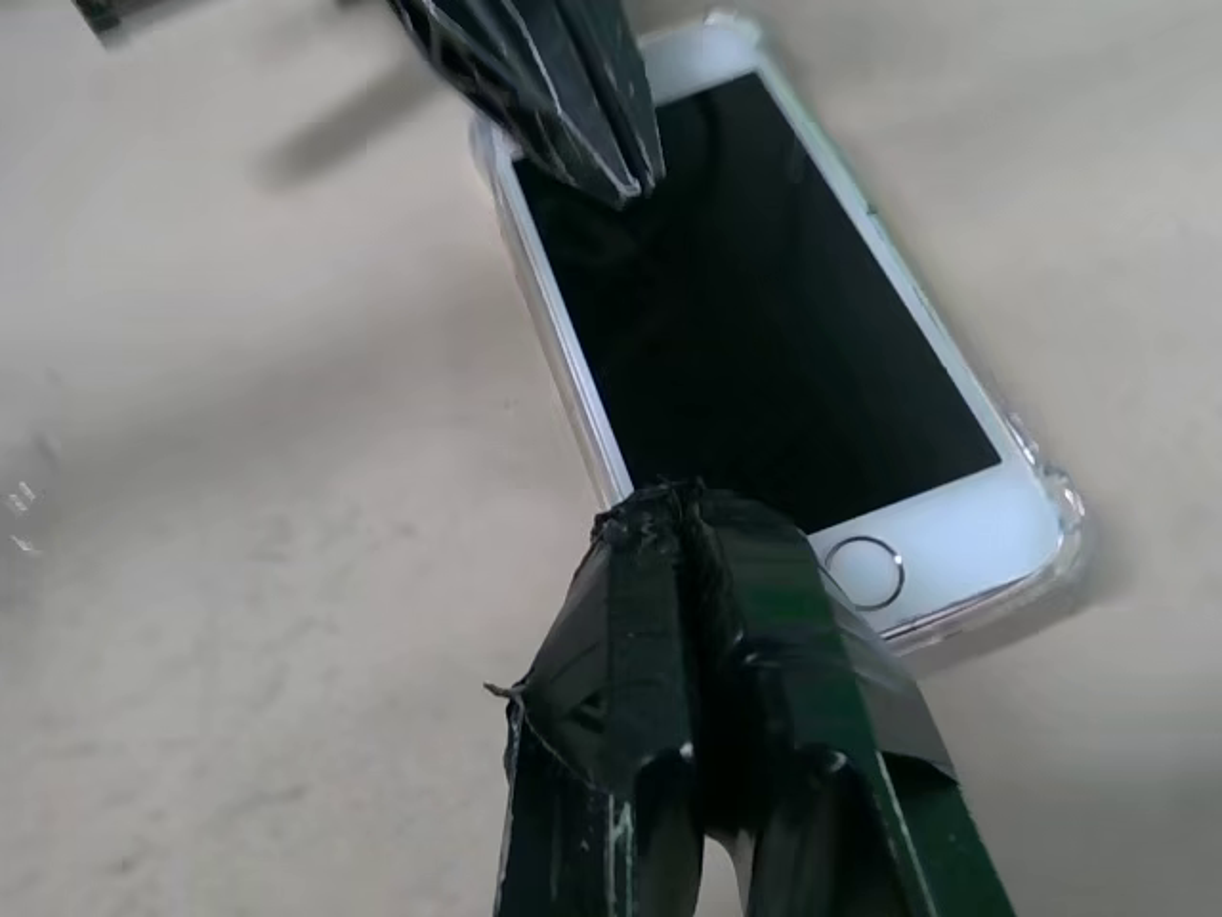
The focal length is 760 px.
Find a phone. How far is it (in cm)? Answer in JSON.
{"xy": [749, 342], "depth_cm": 11.3}
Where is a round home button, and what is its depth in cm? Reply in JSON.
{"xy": [863, 564], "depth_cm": 10.0}
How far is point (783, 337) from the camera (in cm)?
11.3
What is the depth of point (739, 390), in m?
0.111
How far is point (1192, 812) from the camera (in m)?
0.086
